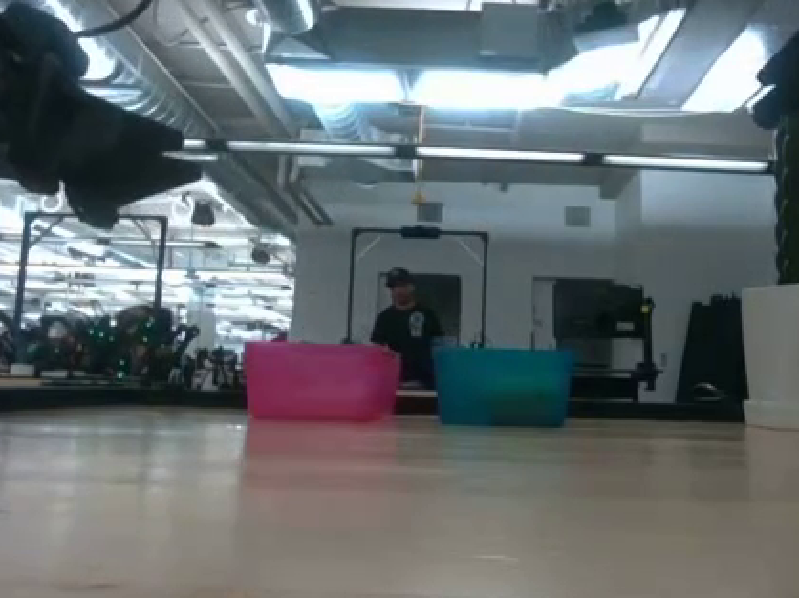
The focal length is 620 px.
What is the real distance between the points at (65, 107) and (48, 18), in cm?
7.4
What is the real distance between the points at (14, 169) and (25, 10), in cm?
10.4
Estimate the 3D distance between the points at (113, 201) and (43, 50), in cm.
9.9
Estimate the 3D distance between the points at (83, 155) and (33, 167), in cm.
6.8
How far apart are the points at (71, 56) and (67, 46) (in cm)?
0.8
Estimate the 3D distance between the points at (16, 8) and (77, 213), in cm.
13.2
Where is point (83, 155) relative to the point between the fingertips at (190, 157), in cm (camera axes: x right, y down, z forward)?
-4.3, 1.1, -4.6
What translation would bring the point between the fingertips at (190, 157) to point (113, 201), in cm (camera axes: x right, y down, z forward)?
-6.0, 2.6, 1.7
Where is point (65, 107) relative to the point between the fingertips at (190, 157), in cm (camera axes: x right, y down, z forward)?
-5.4, -1.8, -4.4
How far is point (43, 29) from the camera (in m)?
0.391
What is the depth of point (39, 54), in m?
0.394
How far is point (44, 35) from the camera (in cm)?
39.1
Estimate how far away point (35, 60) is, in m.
0.394
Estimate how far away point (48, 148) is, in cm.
35.5
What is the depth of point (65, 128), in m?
0.370
